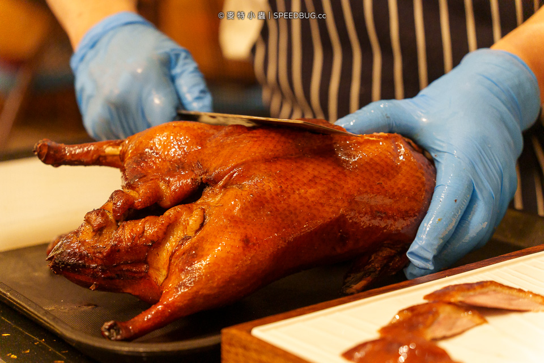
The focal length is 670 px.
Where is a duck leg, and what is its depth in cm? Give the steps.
Pixel: (80, 153)
Edge pixels: (34, 152), (119, 153)
Size in pixels = √((119 - 34)² + (153 - 152)²) = 85 px
Actual size ≈ 7.2 cm
Depth = focal length × actual size / size in pixels = 670 × 7.2 / 85 = 56.8 cm
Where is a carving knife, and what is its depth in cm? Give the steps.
Pixel: (257, 122)
Edge pixels: (177, 113), (359, 135)
Size in pixels = √((359 - 177)² + (135 - 113)²) = 183 px
Actual size ≈ 15.0 cm
Depth = focal length × actual size / size in pixels = 670 × 15.0 / 183 = 54.9 cm
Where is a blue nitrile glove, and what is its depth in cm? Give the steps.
Pixel: (462, 150)
Edge pixels: (436, 270), (484, 49)
Size in pixels = √((484 - 436)² + (270 - 49)²) = 226 px
Actual size ≈ 19.9 cm
Depth = focal length × actual size / size in pixels = 670 × 19.9 / 226 = 59.0 cm
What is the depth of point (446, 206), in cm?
54.5
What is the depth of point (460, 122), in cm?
59.2
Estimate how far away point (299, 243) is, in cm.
50.5
